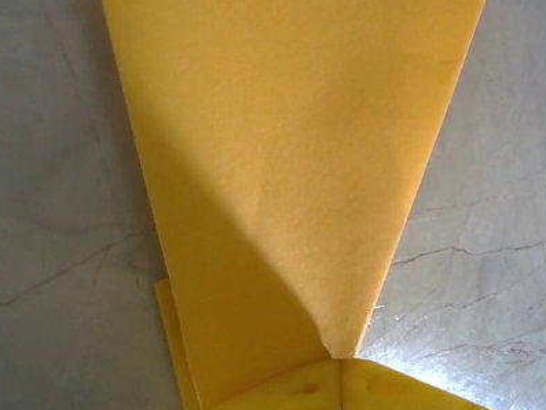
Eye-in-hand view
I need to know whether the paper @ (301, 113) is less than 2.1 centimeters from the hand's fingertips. Nope
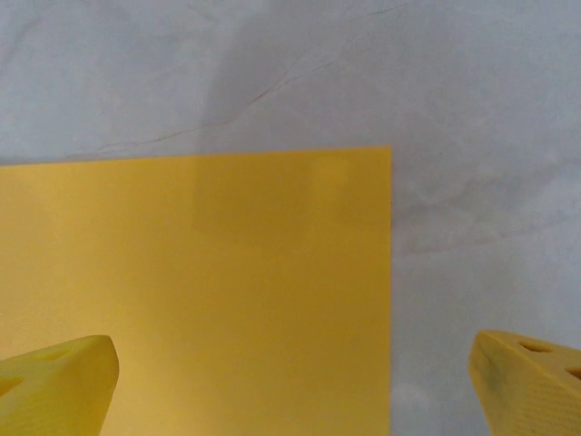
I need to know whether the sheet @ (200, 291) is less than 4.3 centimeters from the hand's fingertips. Nope
